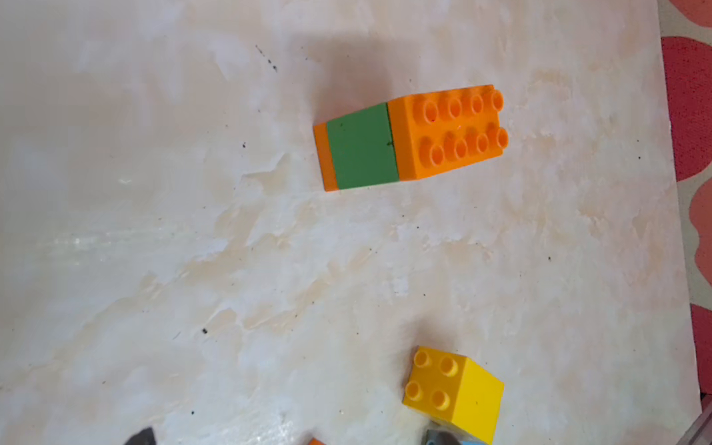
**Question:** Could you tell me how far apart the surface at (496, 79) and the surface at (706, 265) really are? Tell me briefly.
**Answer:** My estimate is 0.499 m.

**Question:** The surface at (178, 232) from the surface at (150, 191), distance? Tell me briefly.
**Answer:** I'd say 0.019 m.

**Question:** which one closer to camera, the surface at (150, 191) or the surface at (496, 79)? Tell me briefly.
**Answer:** That's the surface at (150, 191).

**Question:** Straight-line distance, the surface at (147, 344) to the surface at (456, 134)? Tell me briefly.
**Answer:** Roughly 0.149 m in a straight line.

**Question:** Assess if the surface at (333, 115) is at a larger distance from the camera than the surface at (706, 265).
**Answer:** no

